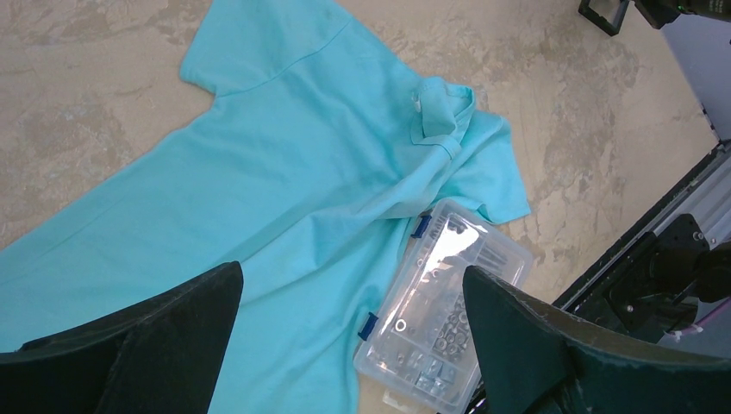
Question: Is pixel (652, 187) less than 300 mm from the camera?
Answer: No

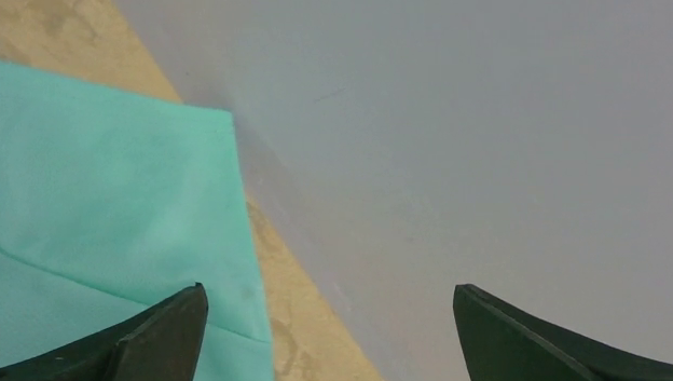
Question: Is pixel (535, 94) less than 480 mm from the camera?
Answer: Yes

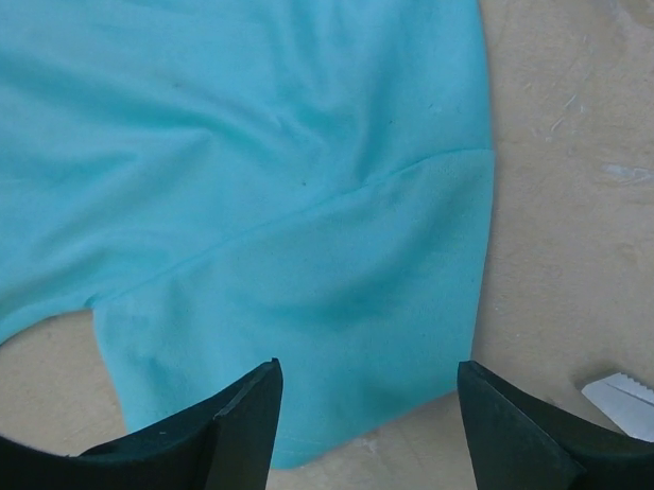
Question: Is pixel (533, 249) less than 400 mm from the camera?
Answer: Yes

